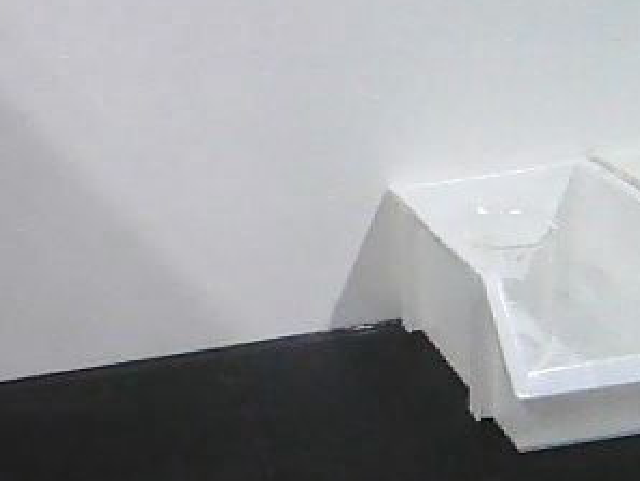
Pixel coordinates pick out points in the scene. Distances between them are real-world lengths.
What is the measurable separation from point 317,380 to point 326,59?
9.15 inches

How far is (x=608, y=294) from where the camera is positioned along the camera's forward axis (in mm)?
790

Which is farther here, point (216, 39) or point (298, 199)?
point (298, 199)

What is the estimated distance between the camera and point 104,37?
0.74 meters

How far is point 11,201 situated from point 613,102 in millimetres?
456

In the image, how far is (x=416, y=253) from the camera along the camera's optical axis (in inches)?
31.40

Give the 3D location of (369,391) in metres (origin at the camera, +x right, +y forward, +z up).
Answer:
(0.035, 0.767, -0.107)

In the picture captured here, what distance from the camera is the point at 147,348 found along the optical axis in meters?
0.83

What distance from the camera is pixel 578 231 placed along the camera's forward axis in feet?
2.72

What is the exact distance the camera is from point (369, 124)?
0.81m

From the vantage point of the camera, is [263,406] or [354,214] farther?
[354,214]

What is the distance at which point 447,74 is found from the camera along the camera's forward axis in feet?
2.67

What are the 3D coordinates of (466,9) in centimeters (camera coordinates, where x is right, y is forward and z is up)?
(10.2, 79.9, 16.4)

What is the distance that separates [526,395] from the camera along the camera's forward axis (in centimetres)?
64.5

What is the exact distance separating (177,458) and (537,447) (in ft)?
0.74

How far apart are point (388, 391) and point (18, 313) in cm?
28.3

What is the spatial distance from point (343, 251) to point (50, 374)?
0.25 metres

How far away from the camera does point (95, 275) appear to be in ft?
2.62

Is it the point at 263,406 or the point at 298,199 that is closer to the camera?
the point at 263,406

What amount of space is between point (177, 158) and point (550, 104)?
0.28m

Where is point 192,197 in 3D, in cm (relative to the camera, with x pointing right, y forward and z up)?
(-9.4, 79.7, 3.3)
